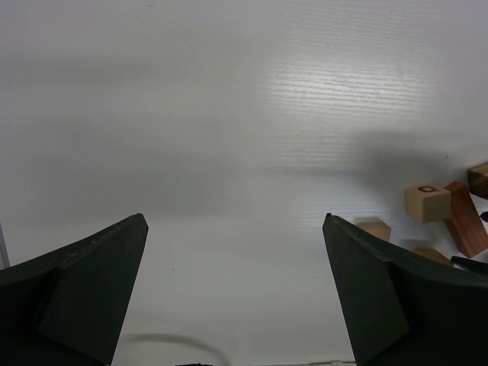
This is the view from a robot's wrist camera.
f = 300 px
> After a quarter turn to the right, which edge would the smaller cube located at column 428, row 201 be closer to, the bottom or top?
bottom
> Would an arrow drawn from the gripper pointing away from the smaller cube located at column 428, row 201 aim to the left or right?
left
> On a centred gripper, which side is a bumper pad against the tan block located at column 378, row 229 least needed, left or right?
left
